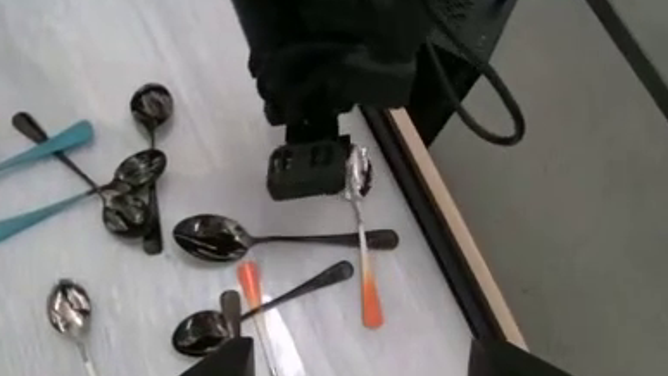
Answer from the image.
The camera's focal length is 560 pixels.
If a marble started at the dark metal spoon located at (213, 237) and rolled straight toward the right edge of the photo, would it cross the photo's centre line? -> Yes
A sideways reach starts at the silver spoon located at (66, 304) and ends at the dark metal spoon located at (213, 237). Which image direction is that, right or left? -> Right
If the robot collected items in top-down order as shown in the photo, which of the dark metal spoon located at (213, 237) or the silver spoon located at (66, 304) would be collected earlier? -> The dark metal spoon
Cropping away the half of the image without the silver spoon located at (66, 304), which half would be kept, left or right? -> Left
